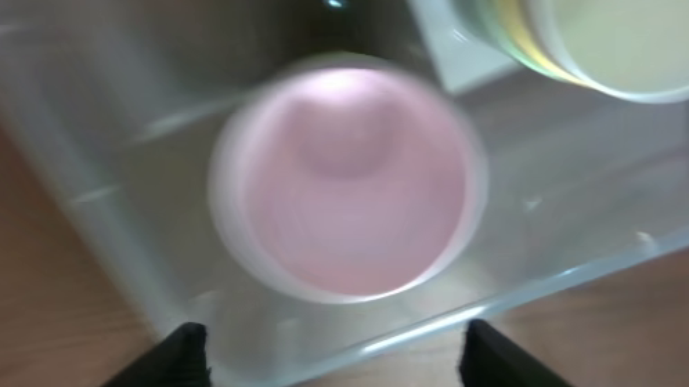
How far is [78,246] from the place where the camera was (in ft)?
0.934

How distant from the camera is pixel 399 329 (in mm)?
313

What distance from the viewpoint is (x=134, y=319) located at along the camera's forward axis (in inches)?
12.03

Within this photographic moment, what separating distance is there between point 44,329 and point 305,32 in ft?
0.893

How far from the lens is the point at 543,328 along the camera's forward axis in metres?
0.315

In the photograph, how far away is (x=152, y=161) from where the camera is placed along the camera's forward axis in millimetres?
266

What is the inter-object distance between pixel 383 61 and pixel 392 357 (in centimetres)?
20.3

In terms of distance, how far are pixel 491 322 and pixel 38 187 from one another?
12.17 inches

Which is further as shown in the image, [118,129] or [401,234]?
[118,129]

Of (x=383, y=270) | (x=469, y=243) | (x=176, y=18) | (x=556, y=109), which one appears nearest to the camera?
(x=383, y=270)

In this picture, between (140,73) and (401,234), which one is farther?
(140,73)

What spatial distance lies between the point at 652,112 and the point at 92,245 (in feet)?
1.150

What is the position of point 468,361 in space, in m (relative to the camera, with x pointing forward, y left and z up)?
(0.094, -0.025, -0.035)

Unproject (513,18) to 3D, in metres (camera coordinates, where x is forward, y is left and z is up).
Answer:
(0.140, -0.052, 0.054)

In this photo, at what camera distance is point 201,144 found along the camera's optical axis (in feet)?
0.864

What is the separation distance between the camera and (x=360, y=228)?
167mm

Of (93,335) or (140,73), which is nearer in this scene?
(140,73)

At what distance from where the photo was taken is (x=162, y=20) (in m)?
0.238

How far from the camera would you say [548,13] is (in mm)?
125

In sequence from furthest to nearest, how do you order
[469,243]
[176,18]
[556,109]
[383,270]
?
[469,243] > [556,109] > [176,18] > [383,270]

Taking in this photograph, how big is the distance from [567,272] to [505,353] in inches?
9.90

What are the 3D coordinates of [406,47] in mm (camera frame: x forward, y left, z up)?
(246, -33, 80)

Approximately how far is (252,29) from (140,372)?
20.5 centimetres
